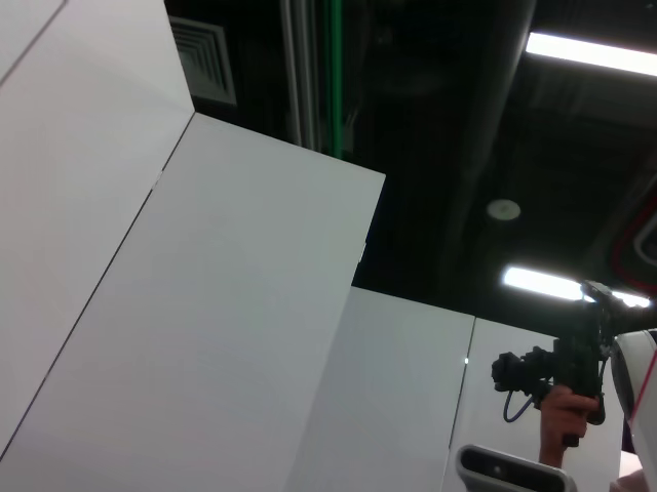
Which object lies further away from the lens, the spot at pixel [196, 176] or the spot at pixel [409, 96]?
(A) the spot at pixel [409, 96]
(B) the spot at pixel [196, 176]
A
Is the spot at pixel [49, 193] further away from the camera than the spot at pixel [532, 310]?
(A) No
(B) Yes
A
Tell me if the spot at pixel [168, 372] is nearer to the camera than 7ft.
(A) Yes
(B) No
A
